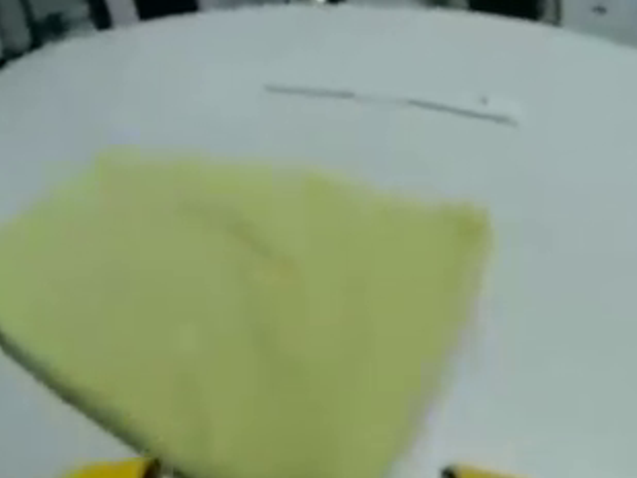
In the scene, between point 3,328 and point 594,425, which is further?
point 3,328

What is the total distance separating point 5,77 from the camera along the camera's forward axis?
105.3cm

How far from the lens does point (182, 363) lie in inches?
7.90

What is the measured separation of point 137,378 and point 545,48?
2.157 feet

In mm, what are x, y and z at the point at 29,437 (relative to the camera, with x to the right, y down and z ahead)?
(-146, 101, 169)

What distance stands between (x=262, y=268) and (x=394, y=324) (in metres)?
0.082

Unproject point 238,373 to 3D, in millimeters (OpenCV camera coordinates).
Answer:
(-37, 63, 194)

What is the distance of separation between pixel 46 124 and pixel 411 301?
589 millimetres

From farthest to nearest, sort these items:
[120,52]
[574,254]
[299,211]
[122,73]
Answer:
1. [120,52]
2. [122,73]
3. [299,211]
4. [574,254]

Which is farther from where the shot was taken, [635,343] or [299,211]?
[299,211]

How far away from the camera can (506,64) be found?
0.477 m

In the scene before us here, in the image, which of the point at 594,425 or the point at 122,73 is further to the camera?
the point at 122,73

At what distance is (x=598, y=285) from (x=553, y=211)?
68 millimetres

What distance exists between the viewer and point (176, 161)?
361 millimetres

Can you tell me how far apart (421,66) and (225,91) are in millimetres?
236

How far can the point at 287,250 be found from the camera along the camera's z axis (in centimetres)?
25.2

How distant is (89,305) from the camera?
239 millimetres

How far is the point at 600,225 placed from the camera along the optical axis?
0.244 meters

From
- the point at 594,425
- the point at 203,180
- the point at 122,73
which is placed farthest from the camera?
the point at 122,73

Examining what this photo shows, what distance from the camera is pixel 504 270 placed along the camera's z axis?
0.225m

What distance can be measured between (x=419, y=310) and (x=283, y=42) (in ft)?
1.859

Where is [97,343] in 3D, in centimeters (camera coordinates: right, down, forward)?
(-12.3, 5.8, 21.5)

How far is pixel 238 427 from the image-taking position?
0.172 meters
